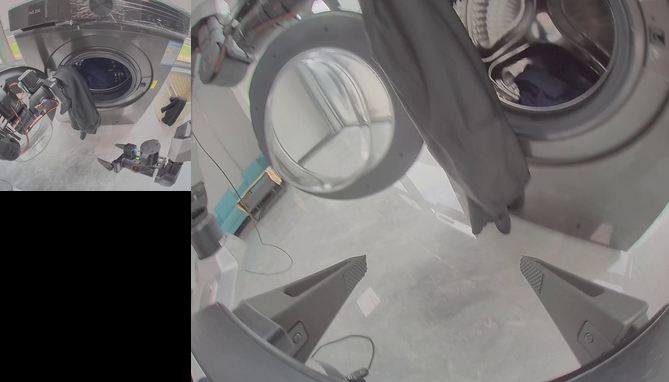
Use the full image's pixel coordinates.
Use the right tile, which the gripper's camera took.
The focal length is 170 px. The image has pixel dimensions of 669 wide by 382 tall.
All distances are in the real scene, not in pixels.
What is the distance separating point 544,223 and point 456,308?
336 millimetres

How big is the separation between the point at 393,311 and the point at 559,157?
0.574 meters

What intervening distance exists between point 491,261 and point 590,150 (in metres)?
0.360

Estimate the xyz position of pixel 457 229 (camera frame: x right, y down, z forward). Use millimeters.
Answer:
(91, 130, 541)

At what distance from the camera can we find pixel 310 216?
3.476ft

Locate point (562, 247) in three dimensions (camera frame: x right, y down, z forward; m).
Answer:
(0.347, 0.158, 0.351)

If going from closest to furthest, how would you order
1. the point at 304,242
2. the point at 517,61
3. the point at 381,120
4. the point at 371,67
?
the point at 371,67 < the point at 381,120 < the point at 517,61 < the point at 304,242

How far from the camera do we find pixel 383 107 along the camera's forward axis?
30.5 cm

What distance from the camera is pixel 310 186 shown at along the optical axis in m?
0.386

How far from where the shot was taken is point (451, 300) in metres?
0.396

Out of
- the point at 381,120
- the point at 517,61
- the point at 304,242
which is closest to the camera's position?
the point at 381,120

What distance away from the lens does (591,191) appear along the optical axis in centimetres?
23.5

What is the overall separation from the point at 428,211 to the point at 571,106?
0.557 meters

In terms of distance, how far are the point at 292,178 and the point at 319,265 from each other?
21.36 inches

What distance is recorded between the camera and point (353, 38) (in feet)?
0.696

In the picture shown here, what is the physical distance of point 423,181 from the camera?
79.2cm

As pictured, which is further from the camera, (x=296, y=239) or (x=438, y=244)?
(x=296, y=239)

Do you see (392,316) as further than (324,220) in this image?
No

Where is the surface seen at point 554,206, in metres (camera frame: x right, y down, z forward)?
(0.298, 0.044, 0.338)

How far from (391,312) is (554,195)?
21.38 inches

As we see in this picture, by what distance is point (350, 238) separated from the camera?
0.735m

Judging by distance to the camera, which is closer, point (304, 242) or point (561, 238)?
point (561, 238)

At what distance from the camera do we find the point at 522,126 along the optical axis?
259 millimetres
